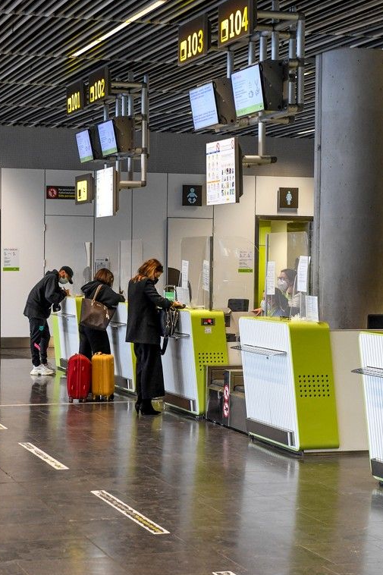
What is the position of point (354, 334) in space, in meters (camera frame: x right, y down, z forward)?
(1.29, 0.38, 8.06)

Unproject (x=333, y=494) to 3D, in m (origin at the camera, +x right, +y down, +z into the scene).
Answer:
(0.91, 1.33, 6.52)

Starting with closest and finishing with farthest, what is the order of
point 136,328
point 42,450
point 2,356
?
point 42,450
point 136,328
point 2,356

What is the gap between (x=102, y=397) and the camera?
36.6 feet

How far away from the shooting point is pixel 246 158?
10480 mm

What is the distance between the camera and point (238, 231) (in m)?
18.9

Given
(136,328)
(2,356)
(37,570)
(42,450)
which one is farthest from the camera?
(2,356)

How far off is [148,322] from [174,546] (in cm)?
486

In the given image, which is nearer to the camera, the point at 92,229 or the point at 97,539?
the point at 97,539

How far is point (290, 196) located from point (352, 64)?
8.87 meters

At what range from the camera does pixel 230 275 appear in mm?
10452

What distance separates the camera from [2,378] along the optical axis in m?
13.2

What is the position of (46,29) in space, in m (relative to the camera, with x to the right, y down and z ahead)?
(-1.47, -2.62, 10.35)

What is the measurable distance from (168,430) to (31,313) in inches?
189

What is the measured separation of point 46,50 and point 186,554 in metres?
7.64

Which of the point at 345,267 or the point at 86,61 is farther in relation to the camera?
the point at 86,61

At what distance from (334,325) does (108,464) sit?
11.6 ft

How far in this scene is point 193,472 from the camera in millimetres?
7172

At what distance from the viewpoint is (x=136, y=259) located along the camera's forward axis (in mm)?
13018

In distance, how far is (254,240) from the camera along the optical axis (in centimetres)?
1895

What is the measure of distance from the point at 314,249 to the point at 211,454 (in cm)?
310

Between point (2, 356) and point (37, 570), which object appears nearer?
point (37, 570)

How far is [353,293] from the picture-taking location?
33.0ft
